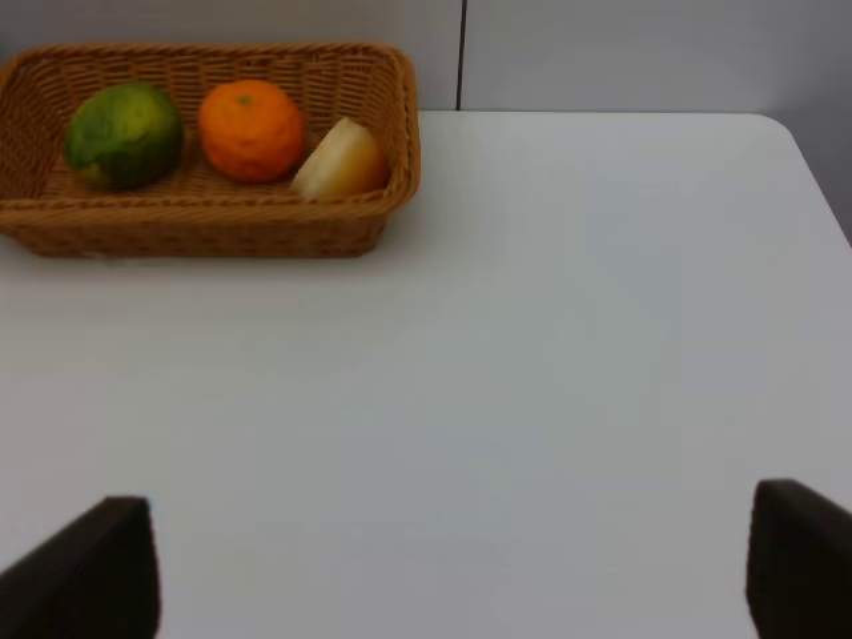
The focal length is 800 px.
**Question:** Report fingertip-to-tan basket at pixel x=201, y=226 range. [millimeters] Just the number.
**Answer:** 412

